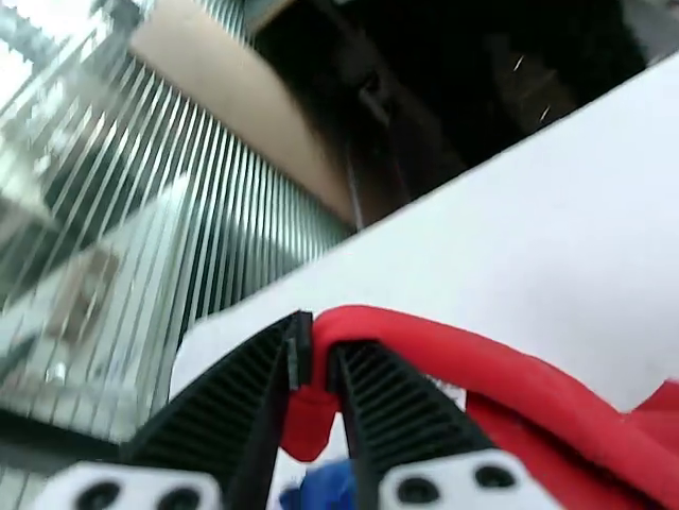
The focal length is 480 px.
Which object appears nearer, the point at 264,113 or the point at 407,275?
the point at 407,275

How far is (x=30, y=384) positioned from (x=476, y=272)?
57.7cm

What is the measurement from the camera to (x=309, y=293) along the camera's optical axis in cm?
58.5

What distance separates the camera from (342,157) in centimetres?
190.7

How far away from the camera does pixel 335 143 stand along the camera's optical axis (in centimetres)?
191.3

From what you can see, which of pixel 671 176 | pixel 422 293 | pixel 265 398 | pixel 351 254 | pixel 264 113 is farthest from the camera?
pixel 264 113

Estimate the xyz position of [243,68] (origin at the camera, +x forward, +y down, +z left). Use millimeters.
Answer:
(1618, -626, 323)

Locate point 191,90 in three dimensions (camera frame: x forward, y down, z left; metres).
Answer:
(1.281, -0.436, 0.394)

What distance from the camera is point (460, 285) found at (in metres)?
0.45

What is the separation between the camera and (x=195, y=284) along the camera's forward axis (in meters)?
0.90

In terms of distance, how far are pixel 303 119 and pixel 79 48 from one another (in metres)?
0.88

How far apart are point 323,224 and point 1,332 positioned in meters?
0.94

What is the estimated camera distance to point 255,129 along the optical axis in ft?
4.77

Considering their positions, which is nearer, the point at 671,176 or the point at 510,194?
the point at 671,176

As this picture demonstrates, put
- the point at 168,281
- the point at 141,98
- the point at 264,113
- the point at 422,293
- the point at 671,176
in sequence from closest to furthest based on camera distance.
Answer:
the point at 671,176 < the point at 422,293 < the point at 168,281 < the point at 141,98 < the point at 264,113

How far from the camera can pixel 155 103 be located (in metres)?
1.12

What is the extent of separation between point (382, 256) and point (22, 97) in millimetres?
741

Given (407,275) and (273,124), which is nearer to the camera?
(407,275)

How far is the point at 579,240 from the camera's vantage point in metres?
0.40

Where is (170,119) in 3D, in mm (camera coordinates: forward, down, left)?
(1137, -320, 400)

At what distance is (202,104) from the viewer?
4.199 feet

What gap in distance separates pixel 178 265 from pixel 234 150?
0.50 metres

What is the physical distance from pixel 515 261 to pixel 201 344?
17.30 inches
